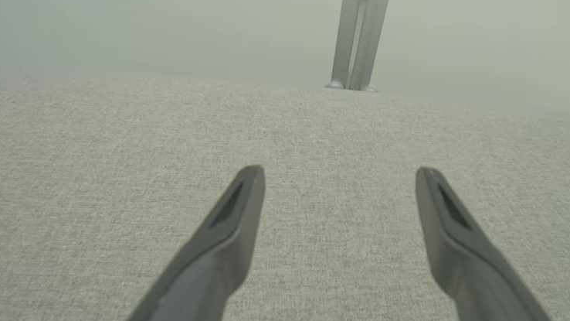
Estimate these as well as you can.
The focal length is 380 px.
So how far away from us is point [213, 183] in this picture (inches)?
10.4
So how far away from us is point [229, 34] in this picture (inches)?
27.4
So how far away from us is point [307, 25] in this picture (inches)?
27.1
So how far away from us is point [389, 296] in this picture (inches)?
7.8
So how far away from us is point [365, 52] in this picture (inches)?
28.0
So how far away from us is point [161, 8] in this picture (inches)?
26.4
